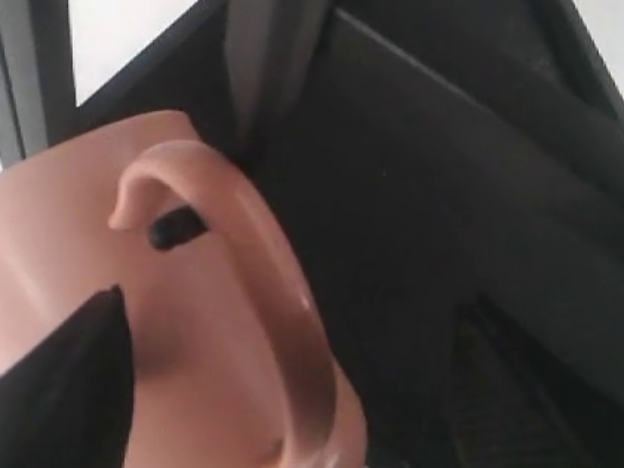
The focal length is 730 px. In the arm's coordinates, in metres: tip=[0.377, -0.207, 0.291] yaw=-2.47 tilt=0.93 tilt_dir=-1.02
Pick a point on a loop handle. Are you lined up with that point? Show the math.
Loop handle: at (279, 317)
Spot straight below the gripper: (293, 343)
Offset right in the image ≈ -0.004 m
Offset up in the image ≈ 0.002 m
Image right, in the arm's axes = (cos(yaw), sin(yaw)) = (cos(-2.47), sin(-2.47)) = (-0.783, -0.622)
Image up, in the arm's axes = (-sin(yaw), cos(yaw)) = (0.622, -0.783)
Move = offset right * image right + offset up * image up = -0.004 * (-0.783, -0.622) + 0.002 * (0.622, -0.783) = (0.004, 0.001) m
Target = tip + move = (0.377, -0.207) + (0.004, 0.001) = (0.381, -0.206) m
Length of the move = sqrt(0.004^2 + 0.001^2) = 0.004 m
Lined up (within 0.02 m)? 0.004 < 0.02, so yes
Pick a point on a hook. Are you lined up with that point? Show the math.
Hook: at (175, 228)
Spot straight below the gripper: (293, 343)
Offset right in the image ≈ -0.021 m
Offset up in the image ≈ 0.014 m
Image right, in the arm's axes = (cos(yaw), sin(yaw)) = (cos(-2.47), sin(-2.47)) = (-0.783, -0.622)
Image up, in the arm's axes = (-sin(yaw), cos(yaw)) = (0.622, -0.783)
Move = offset right * image right + offset up * image up = -0.021 * (-0.783, -0.622) + 0.014 * (0.622, -0.783) = (0.025, 0.002) m
Target = tip + move = (0.377, -0.207) + (0.025, 0.002) = (0.402, -0.205) m
Length of the move = sqrt(0.025^2 + 0.002^2) = 0.025 m
Lined up (within 0.02 m)? 0.025 >= 0.02, so no
